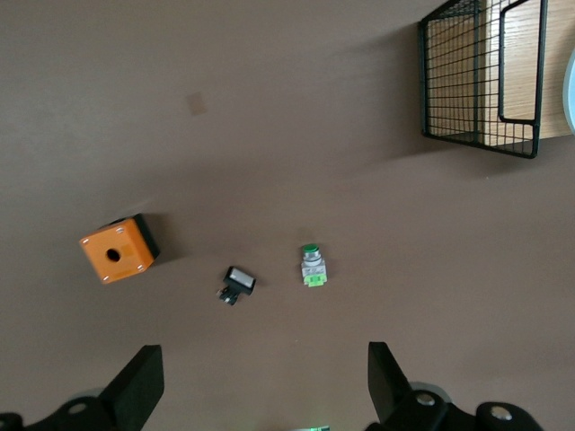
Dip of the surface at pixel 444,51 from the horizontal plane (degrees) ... 88
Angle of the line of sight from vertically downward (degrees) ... 17
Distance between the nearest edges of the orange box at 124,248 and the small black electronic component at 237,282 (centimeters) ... 11.1
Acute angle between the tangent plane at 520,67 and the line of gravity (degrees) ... 87
